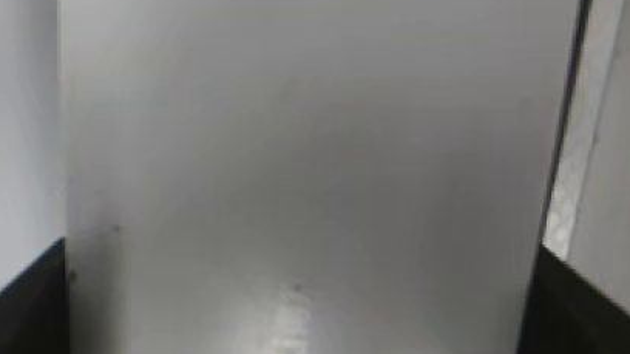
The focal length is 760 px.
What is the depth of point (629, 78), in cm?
13.1
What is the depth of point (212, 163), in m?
0.092
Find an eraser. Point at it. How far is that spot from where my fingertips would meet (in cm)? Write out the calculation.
Where the fingertips would meet: at (288, 280), depth ≈ 12.1 cm
Eraser: at (309, 133), depth ≈ 9.1 cm
Ahead = object depth - fingertip depth = 9.1 - 12.1 = -3.0 cm
Right of the fingertips ≈ 0.3 cm
Down from the fingertips ≈ -2.4 cm
Total distance = √(ahead² + right² + down²) = √((-3.0)² + 0.3² + (-2.4)²) = 3.9 cm
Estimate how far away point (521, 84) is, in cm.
9.0
